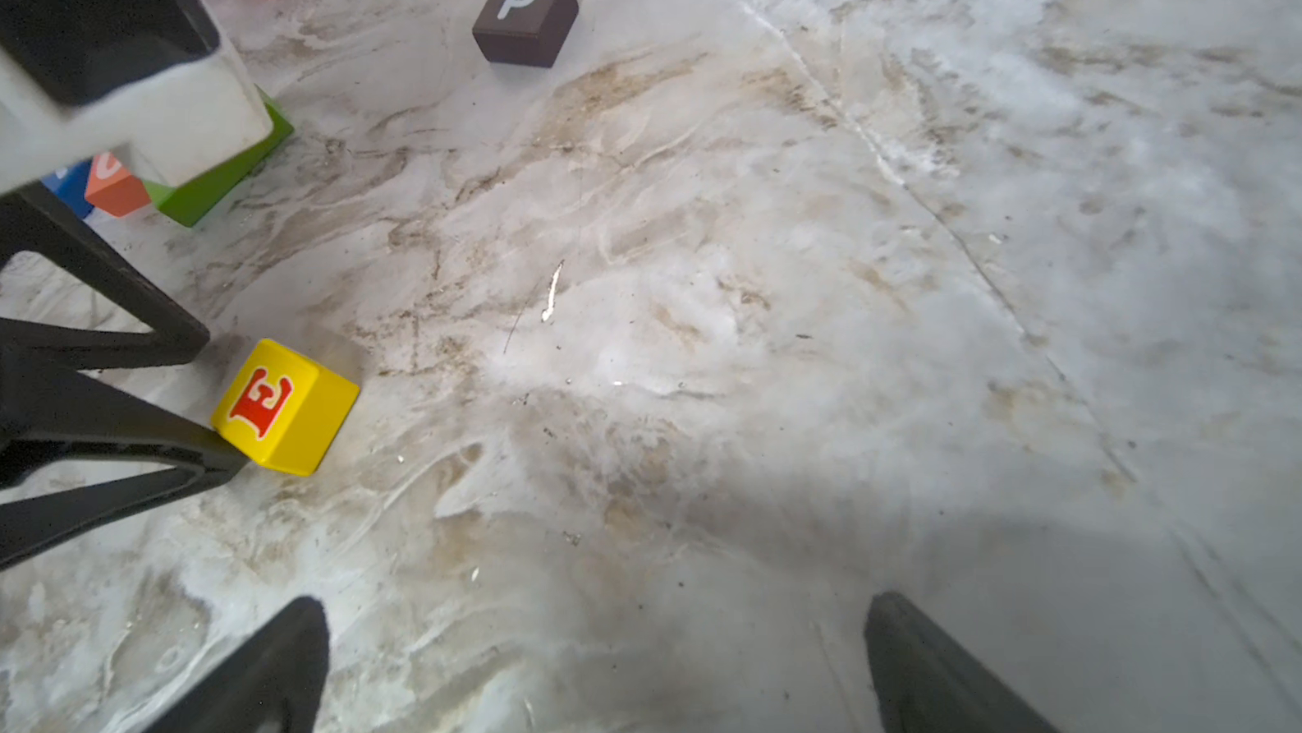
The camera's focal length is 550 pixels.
gripper aperture needed for the yellow cube at 284,407? Tell me briefly.
It measures about 0.033 m.
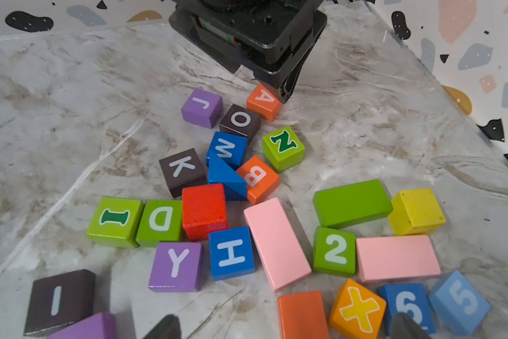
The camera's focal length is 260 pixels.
gripper aperture needed for the green bar at 358,203? Tell me briefly.
It measures about 0.031 m.
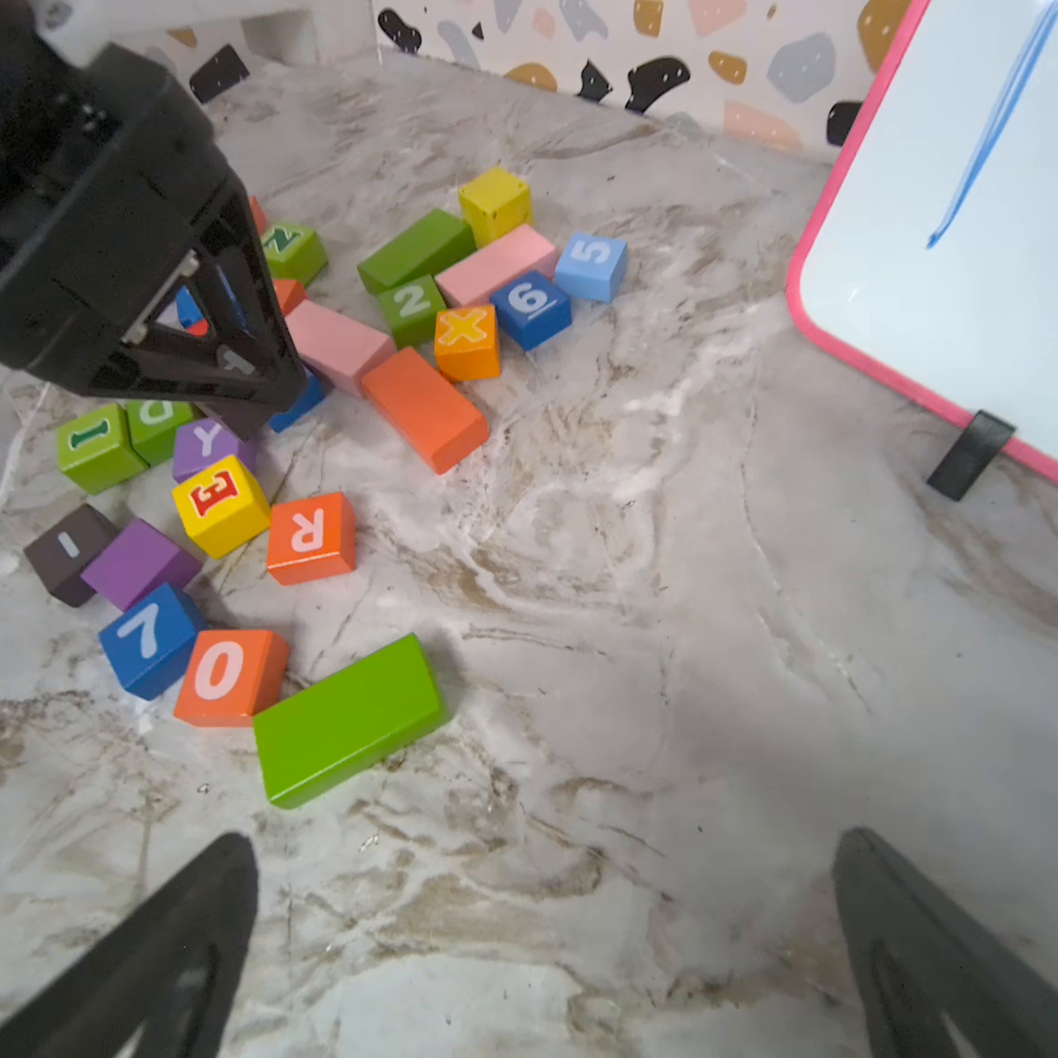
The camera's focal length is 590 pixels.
gripper aperture needed for the orange block at 309,545? Tell me briefly.
It measures about 0.034 m.
